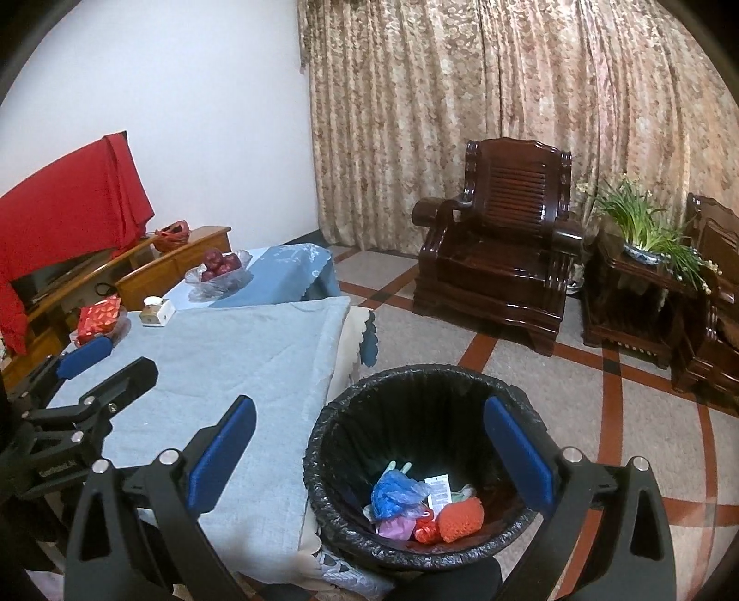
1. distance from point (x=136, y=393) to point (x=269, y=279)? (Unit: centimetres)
88.9
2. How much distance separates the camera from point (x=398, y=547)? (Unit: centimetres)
24.6
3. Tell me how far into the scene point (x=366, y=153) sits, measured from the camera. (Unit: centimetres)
214.6
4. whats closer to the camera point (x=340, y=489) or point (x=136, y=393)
point (x=136, y=393)
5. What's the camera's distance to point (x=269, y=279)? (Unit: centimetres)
95.1
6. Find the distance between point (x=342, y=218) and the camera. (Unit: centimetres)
262.0
